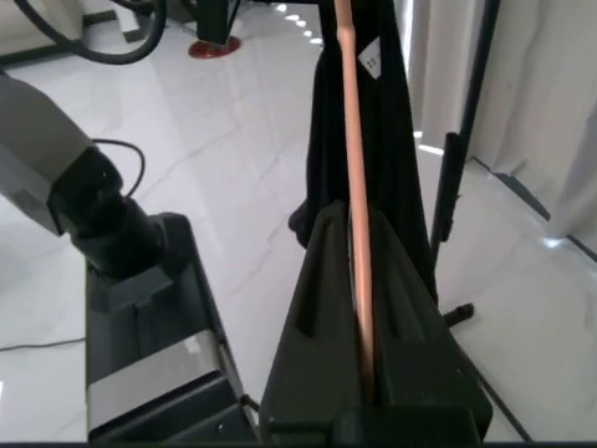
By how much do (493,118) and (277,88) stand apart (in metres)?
1.366

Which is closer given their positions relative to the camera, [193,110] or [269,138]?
[269,138]

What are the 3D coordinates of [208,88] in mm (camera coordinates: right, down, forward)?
(-591, -887, 2669)

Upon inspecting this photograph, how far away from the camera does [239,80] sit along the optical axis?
106.00 inches

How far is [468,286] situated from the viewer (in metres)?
1.378

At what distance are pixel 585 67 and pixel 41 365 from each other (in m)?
2.035

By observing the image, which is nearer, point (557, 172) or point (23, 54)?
point (557, 172)

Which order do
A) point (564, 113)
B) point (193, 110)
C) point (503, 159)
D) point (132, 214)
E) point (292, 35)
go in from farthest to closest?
point (292, 35) > point (193, 110) > point (503, 159) > point (564, 113) > point (132, 214)

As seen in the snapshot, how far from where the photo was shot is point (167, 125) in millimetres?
2413

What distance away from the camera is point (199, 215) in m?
1.807

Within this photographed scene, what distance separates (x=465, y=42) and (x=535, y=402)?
1270 mm

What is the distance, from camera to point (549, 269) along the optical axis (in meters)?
1.375

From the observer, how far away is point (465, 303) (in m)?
1.338

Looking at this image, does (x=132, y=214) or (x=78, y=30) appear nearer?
(x=132, y=214)

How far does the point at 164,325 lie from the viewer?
0.464 m

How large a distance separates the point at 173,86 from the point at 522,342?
100.61 inches

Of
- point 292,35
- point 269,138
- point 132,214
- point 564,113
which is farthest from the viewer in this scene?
point 292,35

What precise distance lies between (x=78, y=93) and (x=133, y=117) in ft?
2.267

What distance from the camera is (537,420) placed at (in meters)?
1.059

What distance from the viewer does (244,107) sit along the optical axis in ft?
7.977

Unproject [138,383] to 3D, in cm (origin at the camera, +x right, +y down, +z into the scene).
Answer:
(-16.6, 16.6, 42.2)

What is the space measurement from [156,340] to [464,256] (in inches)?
50.08

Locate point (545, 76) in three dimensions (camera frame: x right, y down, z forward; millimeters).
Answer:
(874, -522, 1379)
